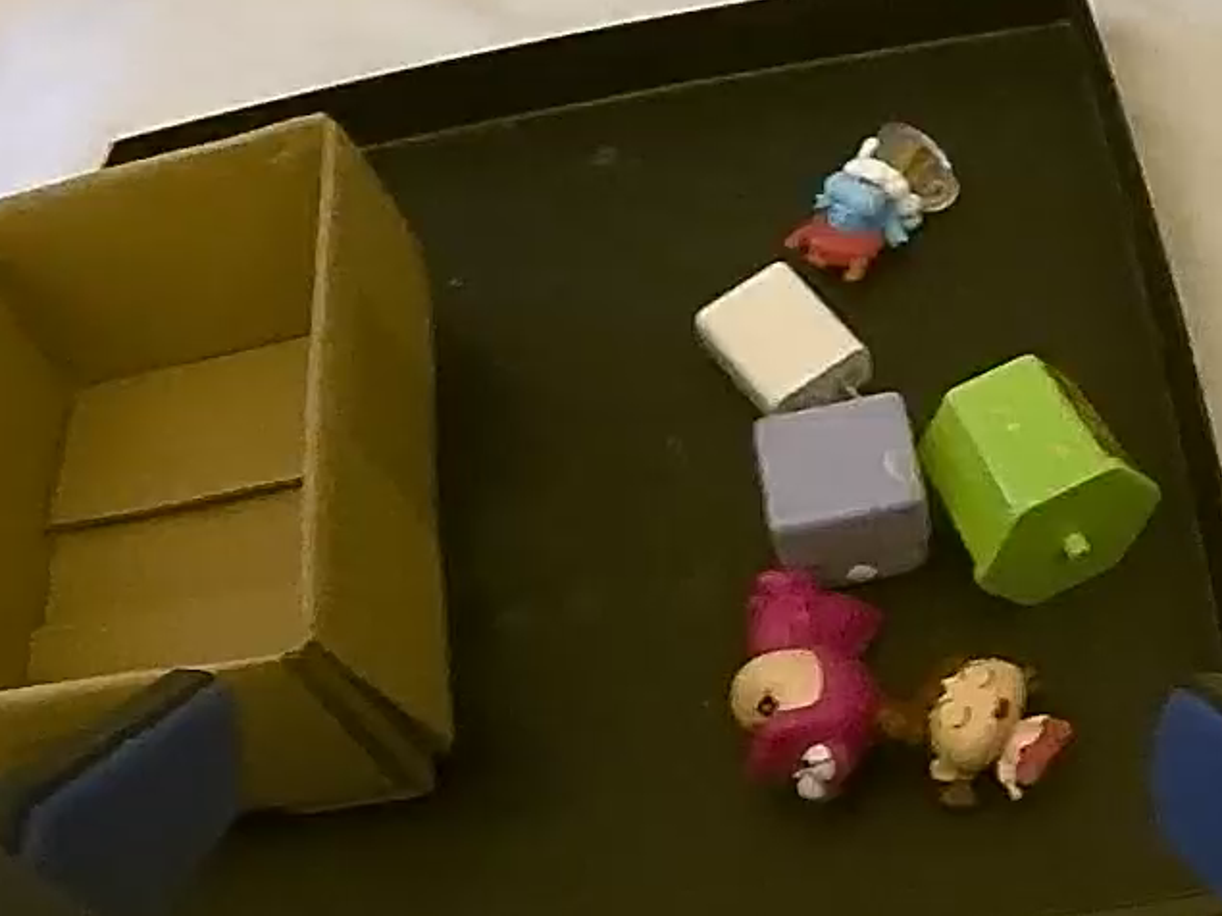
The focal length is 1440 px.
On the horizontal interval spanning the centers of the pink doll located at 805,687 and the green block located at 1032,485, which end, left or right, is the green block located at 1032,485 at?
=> right
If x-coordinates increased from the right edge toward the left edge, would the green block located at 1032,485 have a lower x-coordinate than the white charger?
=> yes
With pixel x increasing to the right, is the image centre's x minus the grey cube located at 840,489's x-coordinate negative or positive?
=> negative
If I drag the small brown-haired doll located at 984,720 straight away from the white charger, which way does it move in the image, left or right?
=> right
